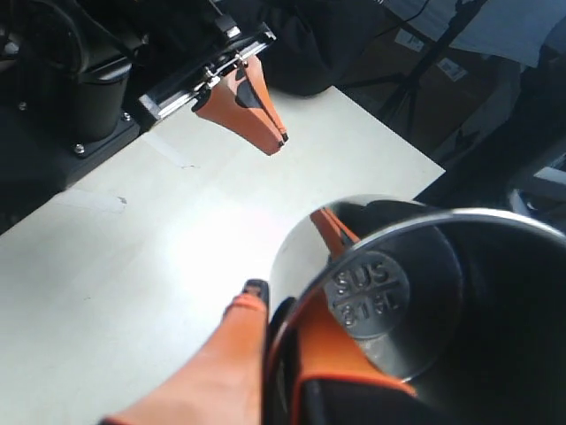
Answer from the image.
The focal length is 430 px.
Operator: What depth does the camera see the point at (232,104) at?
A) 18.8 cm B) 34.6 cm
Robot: B
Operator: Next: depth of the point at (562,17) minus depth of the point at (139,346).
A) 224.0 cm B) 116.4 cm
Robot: B
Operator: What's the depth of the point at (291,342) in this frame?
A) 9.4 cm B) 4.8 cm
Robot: A
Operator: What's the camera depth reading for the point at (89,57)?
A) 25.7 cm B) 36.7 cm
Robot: B
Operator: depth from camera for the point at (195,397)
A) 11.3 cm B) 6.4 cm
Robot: B
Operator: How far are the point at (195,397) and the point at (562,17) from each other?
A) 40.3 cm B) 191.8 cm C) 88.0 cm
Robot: B
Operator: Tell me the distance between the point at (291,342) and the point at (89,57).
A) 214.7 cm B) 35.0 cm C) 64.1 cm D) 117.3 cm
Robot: B
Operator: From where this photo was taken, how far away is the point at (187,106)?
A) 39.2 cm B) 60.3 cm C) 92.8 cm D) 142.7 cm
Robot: B
